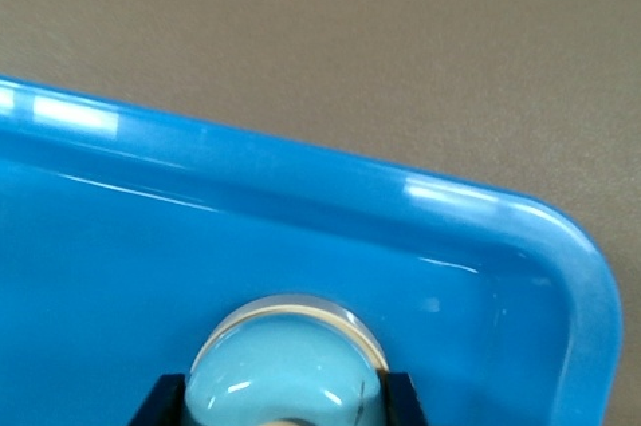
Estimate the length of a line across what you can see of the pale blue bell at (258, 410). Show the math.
True size ≈ 5.3 cm
Edge pixels: (184, 410), (385, 410)
Size in the image = 385 - 184 = 201 px
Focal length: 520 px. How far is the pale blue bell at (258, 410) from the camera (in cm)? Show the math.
Depth = focal length * true size / size in the image = 520 * 5.3 / 201 = 13.7 cm
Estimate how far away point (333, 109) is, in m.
0.165
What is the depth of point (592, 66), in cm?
16.3
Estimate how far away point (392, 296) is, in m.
0.163
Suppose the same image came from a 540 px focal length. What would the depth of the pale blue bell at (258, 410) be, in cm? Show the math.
Depth = focal length * true size / size in the image = 540 * 5.3 / 201 = 14.2 cm
